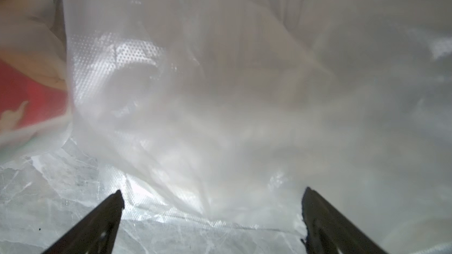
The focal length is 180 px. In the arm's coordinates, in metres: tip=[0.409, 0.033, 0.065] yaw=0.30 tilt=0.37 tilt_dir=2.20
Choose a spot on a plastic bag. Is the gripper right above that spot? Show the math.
Plastic bag: at (256, 69)
Spot straight below the gripper: (217, 158)
Gap right in the image ≈ 0.028 m
Gap up in the image ≈ 0.068 m
Image right, in the arm's axes = (cos(yaw), sin(yaw)) = (cos(0.30), sin(0.30)) = (0.955, 0.296)
Image up, in the arm's axes = (-sin(yaw), cos(yaw)) = (-0.296, 0.955)
Move = gap right × image right + gap up × image up = 0.028 × (0.955, 0.296) + 0.068 × (-0.296, 0.955) = (0.007, 0.073) m
Target = tip + move = (0.409, 0.033) + (0.007, 0.073) = (0.416, 0.106) m
Distance to move = √(0.007² + 0.073²) = 0.073 m
Lined up (within 0.02 m)? 0.073 ≥ 0.02, so no
